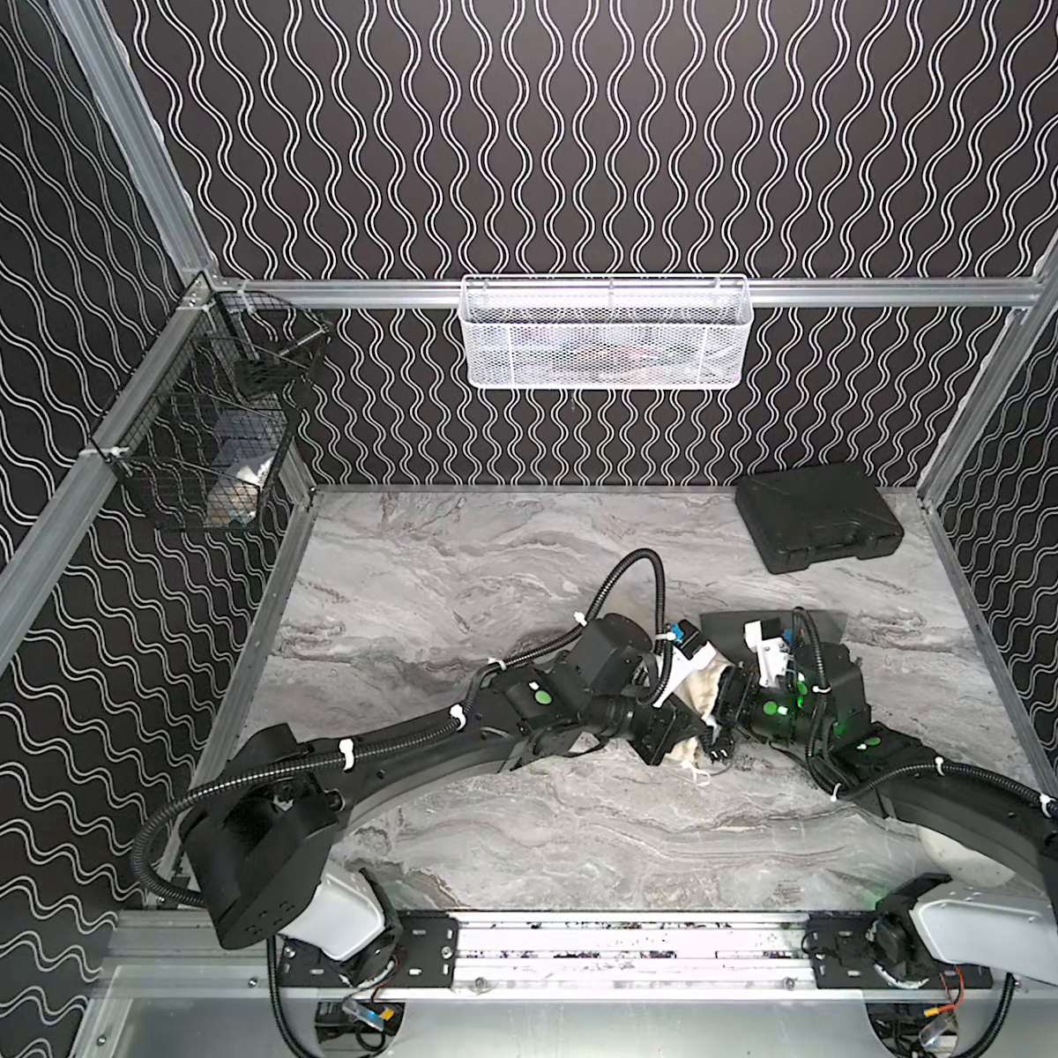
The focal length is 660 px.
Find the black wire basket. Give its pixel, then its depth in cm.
(234, 356), 97.9 cm
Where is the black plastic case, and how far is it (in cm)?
(800, 516), 111.9 cm
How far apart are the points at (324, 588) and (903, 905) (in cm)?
91.2
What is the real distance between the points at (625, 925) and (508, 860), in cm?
16.1
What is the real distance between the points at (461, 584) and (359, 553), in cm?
19.8
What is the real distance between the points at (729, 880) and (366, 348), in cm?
93.5
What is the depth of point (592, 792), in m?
0.882
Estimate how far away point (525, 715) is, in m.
0.590
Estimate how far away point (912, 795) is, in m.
0.593
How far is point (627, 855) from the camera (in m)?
0.833
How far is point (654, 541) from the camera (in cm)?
115.3
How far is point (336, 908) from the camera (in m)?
0.562
